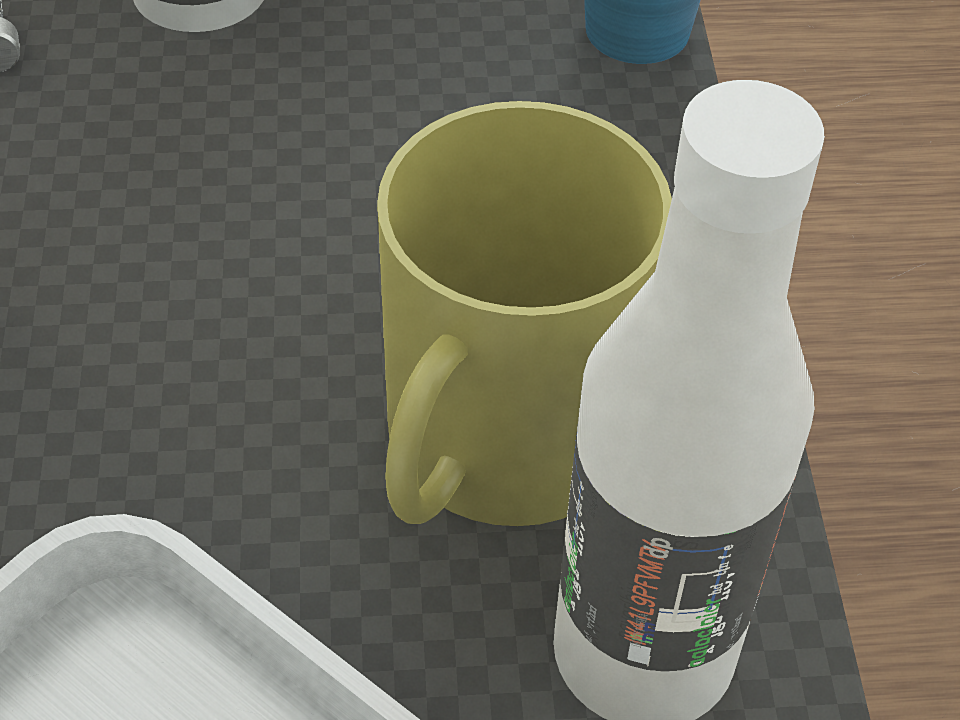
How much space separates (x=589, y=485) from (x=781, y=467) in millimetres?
53

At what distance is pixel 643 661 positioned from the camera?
1.521ft

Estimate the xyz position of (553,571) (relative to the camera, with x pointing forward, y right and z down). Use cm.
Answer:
(53.4, 2.5, 7.2)

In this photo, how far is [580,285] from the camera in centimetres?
56.7

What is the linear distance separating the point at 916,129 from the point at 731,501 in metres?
1.549

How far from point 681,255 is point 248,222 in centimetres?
31.0

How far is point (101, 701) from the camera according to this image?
498mm

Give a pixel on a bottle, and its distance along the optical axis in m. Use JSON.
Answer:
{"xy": [692, 422], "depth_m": 0.381}

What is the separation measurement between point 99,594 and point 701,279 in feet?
0.855

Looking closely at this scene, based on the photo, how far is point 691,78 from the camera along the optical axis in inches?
27.11

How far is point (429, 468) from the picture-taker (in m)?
0.536

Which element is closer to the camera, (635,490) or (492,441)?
(635,490)

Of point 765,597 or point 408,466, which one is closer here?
point 408,466

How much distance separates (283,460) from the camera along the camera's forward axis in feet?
1.836

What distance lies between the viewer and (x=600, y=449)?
1.321 ft

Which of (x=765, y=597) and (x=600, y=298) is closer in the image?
(x=600, y=298)

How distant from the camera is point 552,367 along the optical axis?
18.73 inches

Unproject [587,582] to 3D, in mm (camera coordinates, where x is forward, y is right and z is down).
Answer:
(451, 31, 64)
